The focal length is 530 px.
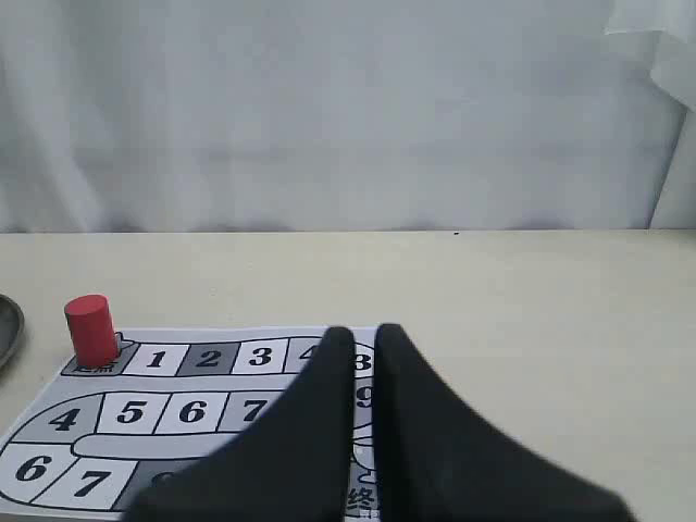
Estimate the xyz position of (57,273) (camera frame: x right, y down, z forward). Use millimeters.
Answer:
(-339, 40, 633)

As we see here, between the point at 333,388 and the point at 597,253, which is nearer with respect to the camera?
the point at 333,388

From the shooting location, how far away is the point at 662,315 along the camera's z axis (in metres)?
0.539

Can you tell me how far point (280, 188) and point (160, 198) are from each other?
0.533 ft

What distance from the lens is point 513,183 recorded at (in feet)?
2.309

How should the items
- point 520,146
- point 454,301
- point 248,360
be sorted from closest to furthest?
point 248,360 < point 454,301 < point 520,146

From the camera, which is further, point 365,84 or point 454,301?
point 365,84

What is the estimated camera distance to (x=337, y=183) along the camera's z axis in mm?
709

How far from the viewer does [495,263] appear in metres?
0.643

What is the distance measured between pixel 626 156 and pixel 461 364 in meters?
0.397

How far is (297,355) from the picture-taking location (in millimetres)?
482

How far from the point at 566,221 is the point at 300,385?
27.96 inches

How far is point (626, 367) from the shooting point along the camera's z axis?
46.6cm

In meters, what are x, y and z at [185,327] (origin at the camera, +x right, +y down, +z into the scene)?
(-0.157, 0.087, 0.525)

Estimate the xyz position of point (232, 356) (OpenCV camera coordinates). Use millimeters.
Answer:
(-103, 105, 483)

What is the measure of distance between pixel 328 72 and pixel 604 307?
404mm

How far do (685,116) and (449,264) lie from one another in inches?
13.42

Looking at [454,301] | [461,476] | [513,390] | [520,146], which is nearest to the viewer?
[461,476]

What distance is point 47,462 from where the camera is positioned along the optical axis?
0.375 metres

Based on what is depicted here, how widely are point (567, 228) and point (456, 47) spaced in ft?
0.951

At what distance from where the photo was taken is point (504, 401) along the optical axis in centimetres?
42.6

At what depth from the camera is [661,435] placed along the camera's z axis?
1.292ft
